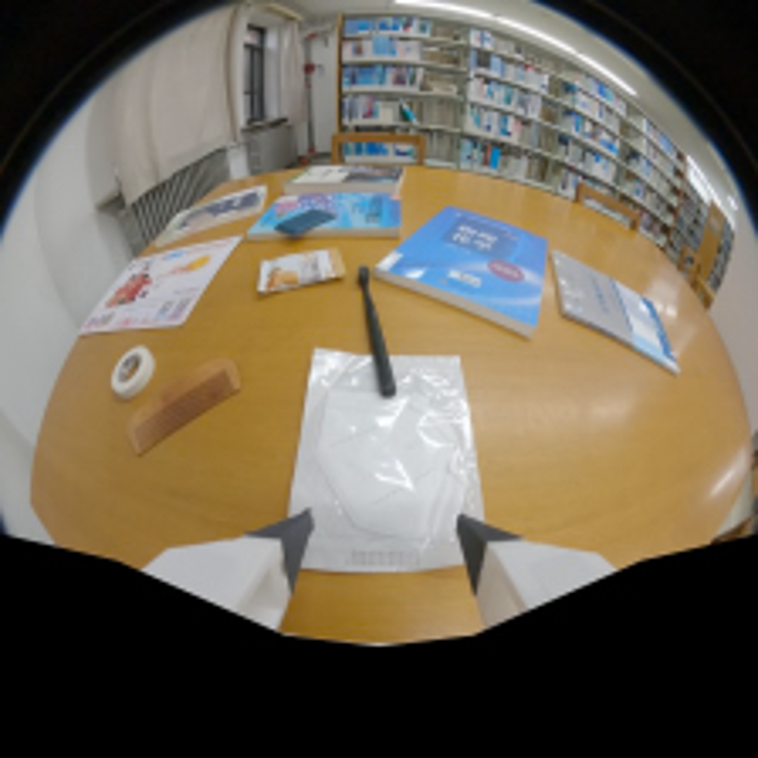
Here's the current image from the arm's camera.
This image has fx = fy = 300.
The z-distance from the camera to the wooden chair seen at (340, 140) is eighty-seven centimetres.
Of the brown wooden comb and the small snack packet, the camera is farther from the small snack packet.
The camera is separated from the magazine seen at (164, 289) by thirty-six centimetres.
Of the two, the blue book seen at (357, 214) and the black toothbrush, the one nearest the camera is the black toothbrush.
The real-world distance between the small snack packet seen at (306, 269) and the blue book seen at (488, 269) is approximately twenty-four centimetres.
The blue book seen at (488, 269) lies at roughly thirty-six centimetres from the camera.
